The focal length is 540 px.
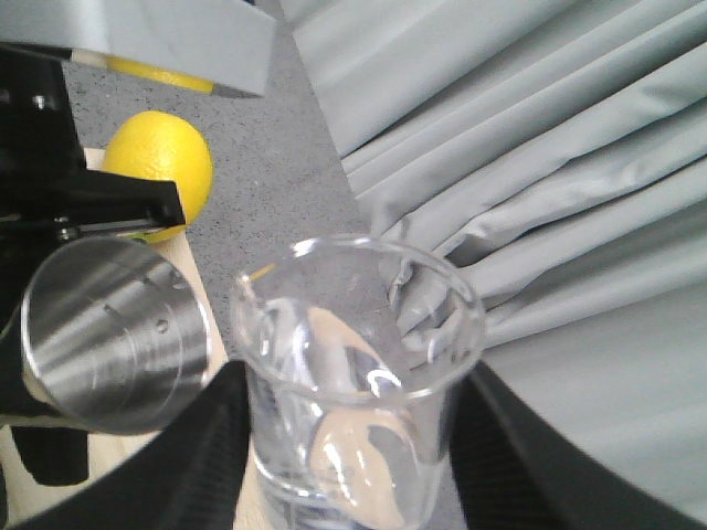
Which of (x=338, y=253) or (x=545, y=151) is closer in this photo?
(x=338, y=253)

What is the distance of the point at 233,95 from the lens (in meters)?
0.14

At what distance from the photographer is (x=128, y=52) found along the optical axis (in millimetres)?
109

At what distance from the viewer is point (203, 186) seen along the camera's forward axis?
1.129ft

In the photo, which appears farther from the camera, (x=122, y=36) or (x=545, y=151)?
(x=545, y=151)

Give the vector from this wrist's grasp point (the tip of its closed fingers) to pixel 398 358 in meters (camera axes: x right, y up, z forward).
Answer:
(0.009, 0.007, 0.008)

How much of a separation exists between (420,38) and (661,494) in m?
0.56

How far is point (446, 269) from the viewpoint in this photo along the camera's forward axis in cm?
11.4

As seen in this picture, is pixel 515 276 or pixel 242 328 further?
pixel 515 276

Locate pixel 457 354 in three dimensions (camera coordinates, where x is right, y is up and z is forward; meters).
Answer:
(0.020, -0.020, 0.106)

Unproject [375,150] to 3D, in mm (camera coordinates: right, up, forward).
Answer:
(22, 131, 692)

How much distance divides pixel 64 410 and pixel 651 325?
0.60 m

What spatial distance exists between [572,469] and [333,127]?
2.191 ft

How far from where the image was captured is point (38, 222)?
0.15 meters

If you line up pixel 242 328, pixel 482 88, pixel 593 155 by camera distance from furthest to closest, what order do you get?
pixel 482 88 > pixel 593 155 > pixel 242 328

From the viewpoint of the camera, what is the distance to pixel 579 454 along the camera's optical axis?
0.08 meters

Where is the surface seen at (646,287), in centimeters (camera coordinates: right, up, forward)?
(28.3, -3.4, 53.3)

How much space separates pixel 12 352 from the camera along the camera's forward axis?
0.11 meters

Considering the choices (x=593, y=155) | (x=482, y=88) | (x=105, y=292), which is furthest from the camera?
(x=482, y=88)

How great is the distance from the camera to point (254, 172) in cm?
53.4

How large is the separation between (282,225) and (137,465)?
18.44 inches

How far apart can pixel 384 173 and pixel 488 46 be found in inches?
7.33

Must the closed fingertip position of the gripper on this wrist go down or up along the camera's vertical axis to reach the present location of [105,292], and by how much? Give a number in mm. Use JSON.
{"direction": "up", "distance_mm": 23}

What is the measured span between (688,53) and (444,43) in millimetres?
247

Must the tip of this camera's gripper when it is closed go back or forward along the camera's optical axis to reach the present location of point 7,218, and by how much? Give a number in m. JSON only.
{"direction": "forward", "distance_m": 0.026}

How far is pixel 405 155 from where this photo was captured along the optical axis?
2.158ft

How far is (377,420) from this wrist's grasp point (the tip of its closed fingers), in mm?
18
